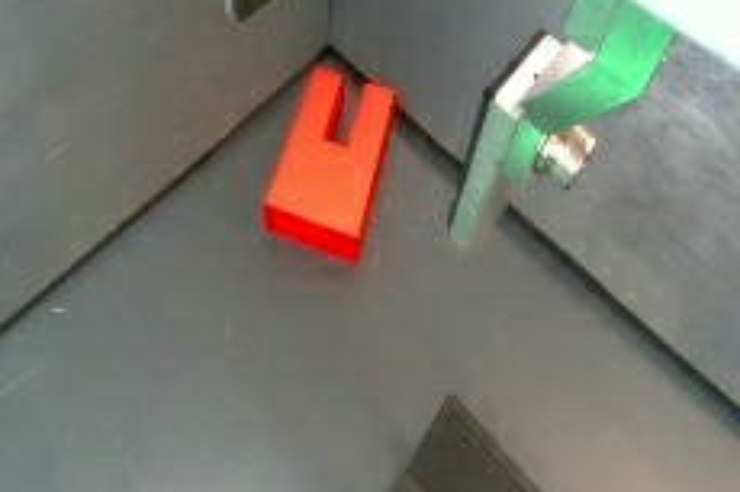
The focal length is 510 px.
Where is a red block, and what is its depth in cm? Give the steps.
Pixel: (320, 194)
Edge pixels: (285, 148), (377, 177)
Apparent size = √((377 - 285)² + (177 - 148)²) = 96 px
Real size ≈ 6.3 cm
Depth = focal length × real size / apparent size = 510 × 6.3 / 96 = 33.5 cm
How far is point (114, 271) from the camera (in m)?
0.32
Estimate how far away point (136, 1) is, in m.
0.33
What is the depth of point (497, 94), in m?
0.10
